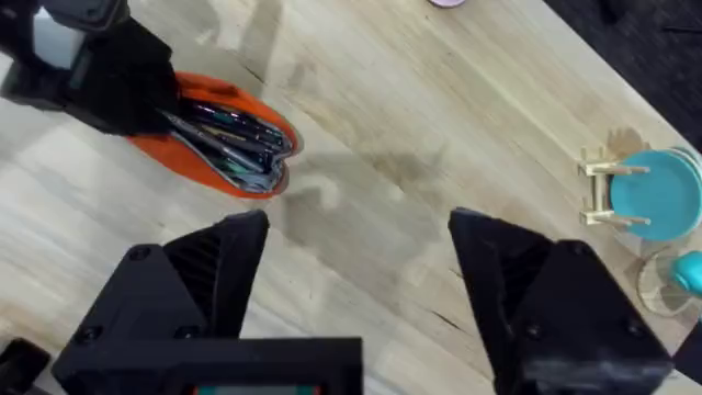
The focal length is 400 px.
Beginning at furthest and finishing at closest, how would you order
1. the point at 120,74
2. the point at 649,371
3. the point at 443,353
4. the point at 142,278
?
the point at 443,353
the point at 120,74
the point at 142,278
the point at 649,371

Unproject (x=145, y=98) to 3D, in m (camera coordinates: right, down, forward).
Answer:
(-0.179, -0.080, 0.341)

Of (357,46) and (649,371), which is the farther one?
(357,46)

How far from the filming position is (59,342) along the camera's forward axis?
1.557ft

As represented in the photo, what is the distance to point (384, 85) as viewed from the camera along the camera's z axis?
0.51 m

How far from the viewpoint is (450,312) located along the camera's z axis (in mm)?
544

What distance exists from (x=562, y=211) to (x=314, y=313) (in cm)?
36.6

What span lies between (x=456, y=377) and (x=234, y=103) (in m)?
0.46

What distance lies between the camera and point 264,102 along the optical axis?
0.49m

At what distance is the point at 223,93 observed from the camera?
39.7cm

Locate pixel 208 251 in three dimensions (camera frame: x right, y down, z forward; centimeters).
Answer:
(-5.4, 2.2, 14.9)

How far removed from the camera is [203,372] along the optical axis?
9.3 cm

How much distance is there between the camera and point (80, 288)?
1.551 feet

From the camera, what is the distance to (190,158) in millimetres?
402

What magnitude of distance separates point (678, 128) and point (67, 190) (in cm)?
195.6

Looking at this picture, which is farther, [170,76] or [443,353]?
[443,353]

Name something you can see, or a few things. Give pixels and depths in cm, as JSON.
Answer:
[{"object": "dark pen", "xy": [236, 123], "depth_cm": 44.3}, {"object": "bag", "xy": [181, 154], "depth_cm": 40.3}, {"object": "silver pen", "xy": [225, 148], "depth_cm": 44.4}]

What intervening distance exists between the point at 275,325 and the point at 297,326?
28 millimetres
